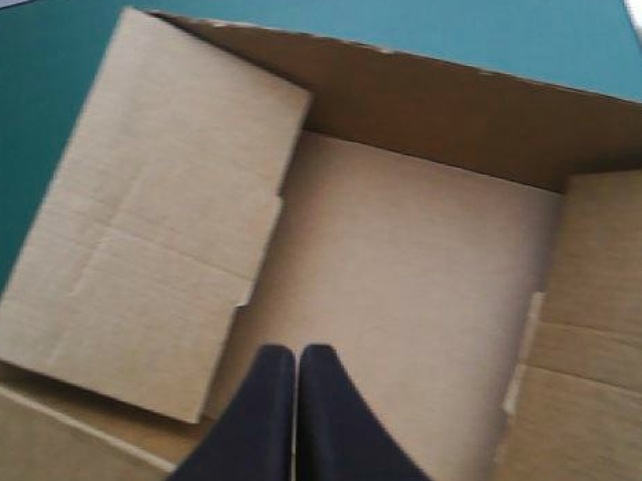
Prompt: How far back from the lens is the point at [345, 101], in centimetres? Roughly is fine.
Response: It's 35 cm away.

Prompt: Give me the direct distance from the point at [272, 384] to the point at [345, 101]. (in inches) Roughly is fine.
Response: It comes to 11 in.

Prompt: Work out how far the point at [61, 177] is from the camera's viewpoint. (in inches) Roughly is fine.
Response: Maybe 12 in.

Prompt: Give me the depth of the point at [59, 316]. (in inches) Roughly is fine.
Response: The depth is 12 in.

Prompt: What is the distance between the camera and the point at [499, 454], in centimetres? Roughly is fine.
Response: It's roughly 32 cm from the lens.

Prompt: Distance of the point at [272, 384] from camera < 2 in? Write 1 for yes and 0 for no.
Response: 0

